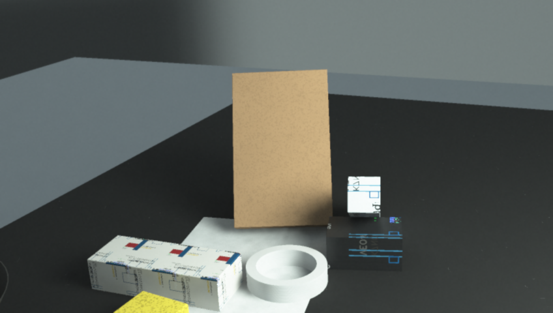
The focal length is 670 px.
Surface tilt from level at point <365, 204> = 59°
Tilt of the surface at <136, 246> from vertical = 90°
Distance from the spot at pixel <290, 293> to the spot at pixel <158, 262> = 165mm
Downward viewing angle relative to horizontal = 20°
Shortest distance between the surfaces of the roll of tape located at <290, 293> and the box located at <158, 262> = 5mm
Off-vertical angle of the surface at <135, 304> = 90°
